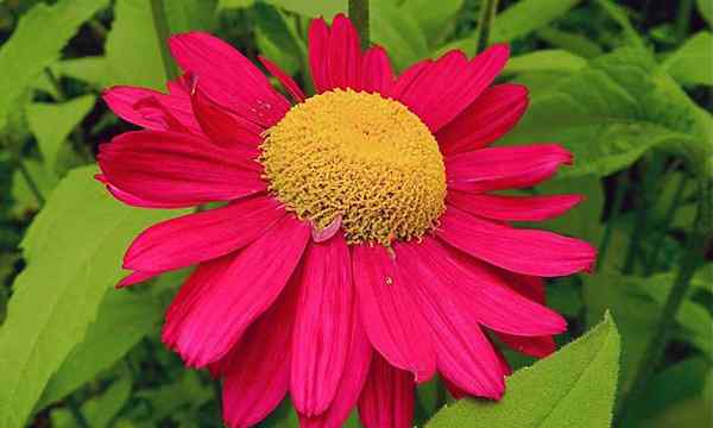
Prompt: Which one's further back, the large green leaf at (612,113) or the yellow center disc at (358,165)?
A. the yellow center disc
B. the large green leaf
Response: B

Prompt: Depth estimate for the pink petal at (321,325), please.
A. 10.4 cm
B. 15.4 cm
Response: B

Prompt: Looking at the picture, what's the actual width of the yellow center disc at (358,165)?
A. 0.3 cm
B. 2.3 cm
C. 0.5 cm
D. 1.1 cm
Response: B

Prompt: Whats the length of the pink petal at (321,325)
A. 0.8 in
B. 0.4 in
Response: A

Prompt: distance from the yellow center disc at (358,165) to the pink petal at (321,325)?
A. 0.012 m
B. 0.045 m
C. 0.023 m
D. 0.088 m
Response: C

